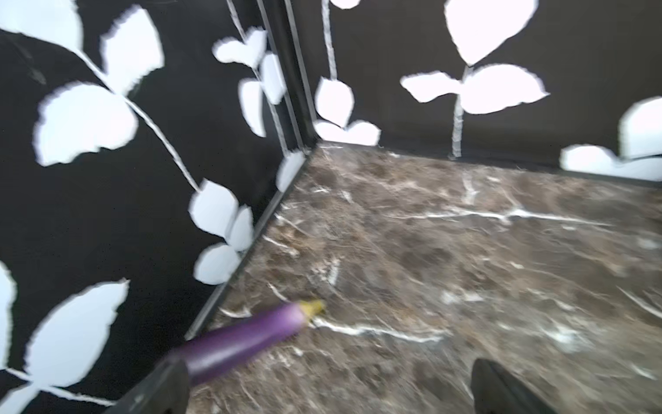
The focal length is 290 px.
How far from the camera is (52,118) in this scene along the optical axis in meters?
0.244

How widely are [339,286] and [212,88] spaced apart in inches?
11.96

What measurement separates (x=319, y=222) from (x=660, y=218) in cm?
45.1

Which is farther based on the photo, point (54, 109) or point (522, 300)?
point (522, 300)

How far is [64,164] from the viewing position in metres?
0.257

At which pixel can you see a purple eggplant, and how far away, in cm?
(242, 343), 33.4 cm

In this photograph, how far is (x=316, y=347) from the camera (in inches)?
13.88

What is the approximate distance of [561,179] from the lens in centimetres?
44.5

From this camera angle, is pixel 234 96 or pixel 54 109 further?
pixel 234 96

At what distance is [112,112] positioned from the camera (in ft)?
0.935

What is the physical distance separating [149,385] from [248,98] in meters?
0.451

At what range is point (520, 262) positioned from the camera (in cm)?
37.5

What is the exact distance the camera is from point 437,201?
462mm

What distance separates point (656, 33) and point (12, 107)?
2.046ft

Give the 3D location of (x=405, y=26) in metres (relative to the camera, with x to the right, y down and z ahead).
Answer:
(0.106, -0.241, 0.421)

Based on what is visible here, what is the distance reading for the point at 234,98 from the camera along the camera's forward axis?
443mm

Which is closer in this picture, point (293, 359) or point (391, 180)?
point (293, 359)

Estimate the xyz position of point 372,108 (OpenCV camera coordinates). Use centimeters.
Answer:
(7.5, -16.8, 53.5)
